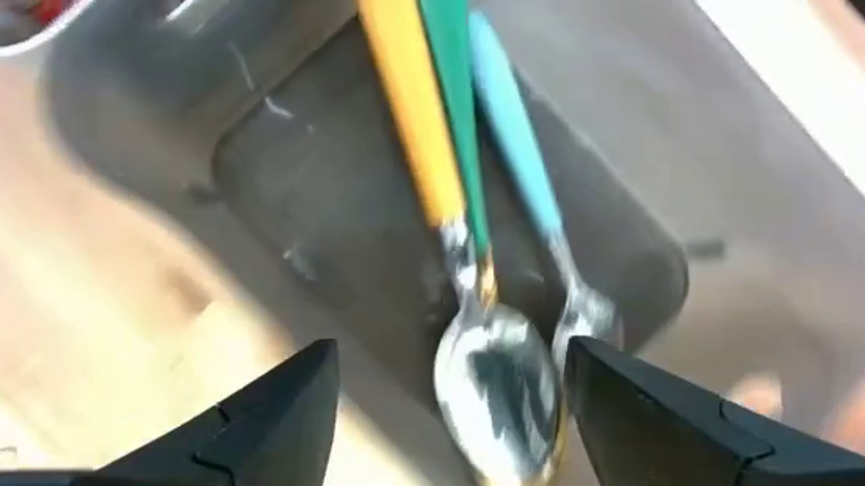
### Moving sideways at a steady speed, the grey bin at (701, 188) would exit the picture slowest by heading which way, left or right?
Left

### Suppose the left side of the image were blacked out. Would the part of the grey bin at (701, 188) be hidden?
No

